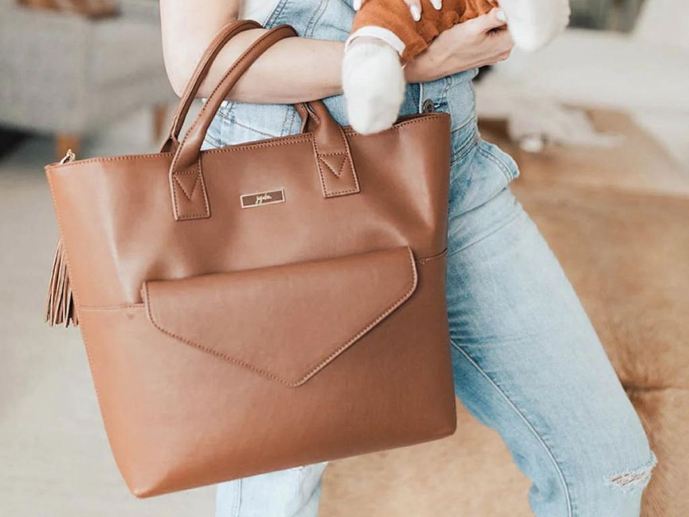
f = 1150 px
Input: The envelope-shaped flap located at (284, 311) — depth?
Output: 112.5 cm
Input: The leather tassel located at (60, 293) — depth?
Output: 120.0 cm
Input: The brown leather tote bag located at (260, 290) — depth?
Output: 111.5 cm
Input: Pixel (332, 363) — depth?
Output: 115.5 cm
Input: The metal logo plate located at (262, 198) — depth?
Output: 113.5 cm
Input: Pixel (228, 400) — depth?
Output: 113.7 cm
